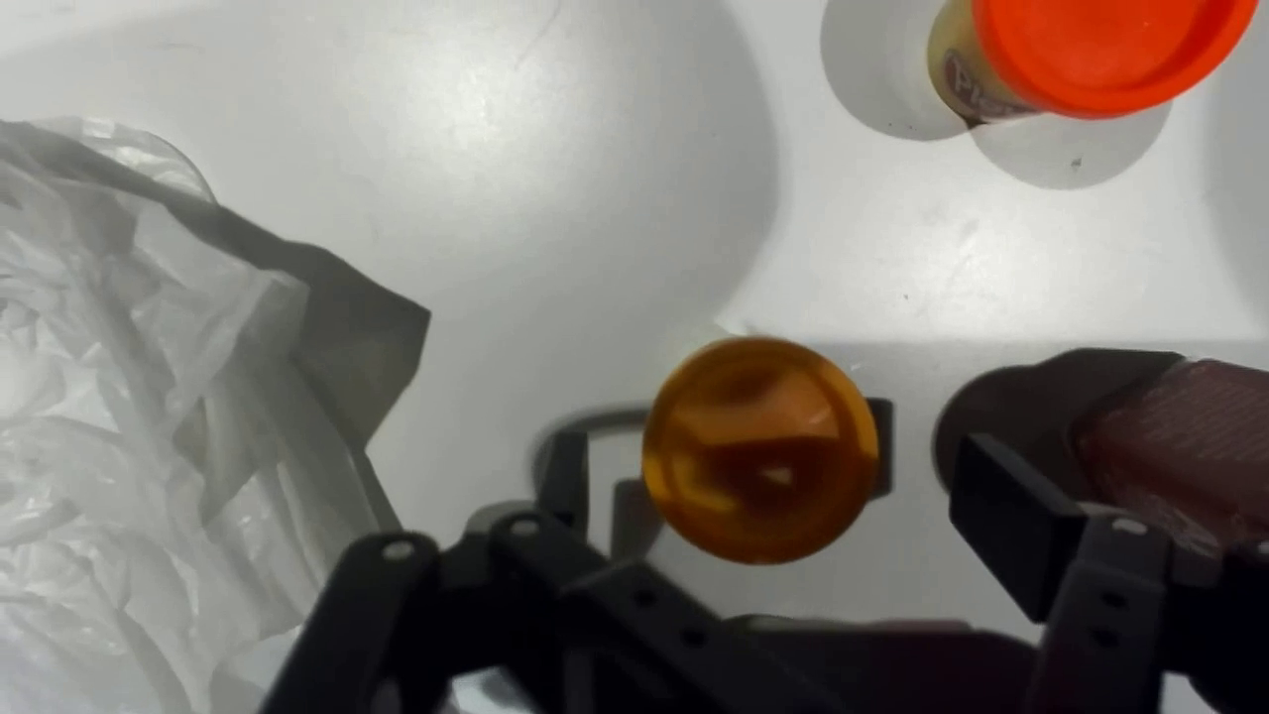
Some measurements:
Hey, how wide's the amber-lidded jar near (x=761, y=451)? A rough figure will do. Spell it out.
two inches
The amber-lidded jar near (x=761, y=451) is how far from the camera? A rough figure will do. Spell it out.
seven inches
